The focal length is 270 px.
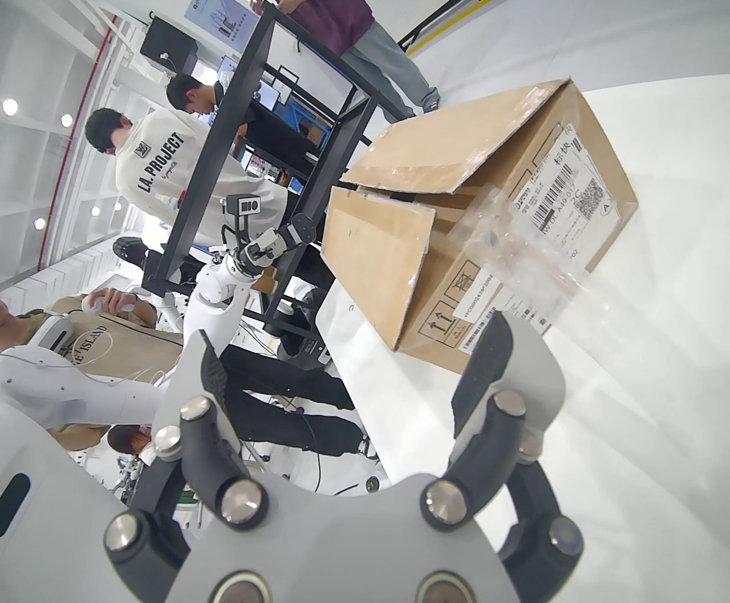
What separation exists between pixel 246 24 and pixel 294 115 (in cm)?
107.8

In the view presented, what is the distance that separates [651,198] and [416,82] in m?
2.050

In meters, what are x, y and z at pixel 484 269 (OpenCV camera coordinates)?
(0.104, -0.026, 0.227)

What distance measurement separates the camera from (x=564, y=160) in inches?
8.28

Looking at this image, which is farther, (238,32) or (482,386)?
(238,32)

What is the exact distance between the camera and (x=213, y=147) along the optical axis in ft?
2.262

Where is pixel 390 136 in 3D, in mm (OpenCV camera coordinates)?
(40, -213, 350)

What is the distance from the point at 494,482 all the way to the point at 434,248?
197 millimetres

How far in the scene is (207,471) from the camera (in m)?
0.063

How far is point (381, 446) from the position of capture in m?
0.437

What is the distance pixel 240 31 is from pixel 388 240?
381.6cm

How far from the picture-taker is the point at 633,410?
210 millimetres

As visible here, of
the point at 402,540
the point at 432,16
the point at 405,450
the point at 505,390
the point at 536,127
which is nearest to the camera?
the point at 402,540

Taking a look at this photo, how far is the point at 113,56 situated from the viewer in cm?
347.0

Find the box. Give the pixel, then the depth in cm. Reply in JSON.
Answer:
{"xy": [455, 188], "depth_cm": 18.5}

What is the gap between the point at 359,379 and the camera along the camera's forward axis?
55.0cm

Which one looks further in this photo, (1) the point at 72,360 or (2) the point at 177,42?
(2) the point at 177,42

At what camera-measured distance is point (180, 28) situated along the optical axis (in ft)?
8.104
